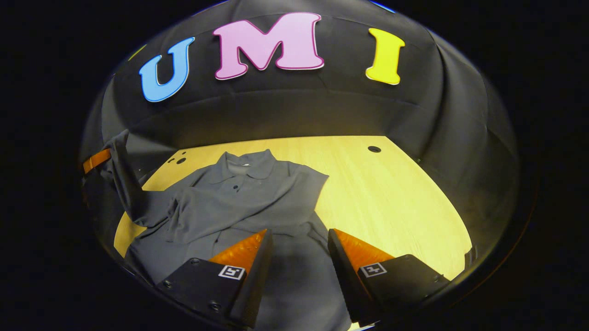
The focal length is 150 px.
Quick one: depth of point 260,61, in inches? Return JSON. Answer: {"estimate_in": 13.4}
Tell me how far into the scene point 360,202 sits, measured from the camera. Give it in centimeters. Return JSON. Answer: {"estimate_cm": 31.7}
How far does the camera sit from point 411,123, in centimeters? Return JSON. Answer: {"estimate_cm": 51.1}
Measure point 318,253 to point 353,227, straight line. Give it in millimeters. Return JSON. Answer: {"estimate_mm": 94}
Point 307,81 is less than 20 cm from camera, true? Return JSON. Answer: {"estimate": false}
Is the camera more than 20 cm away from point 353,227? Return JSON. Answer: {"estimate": true}
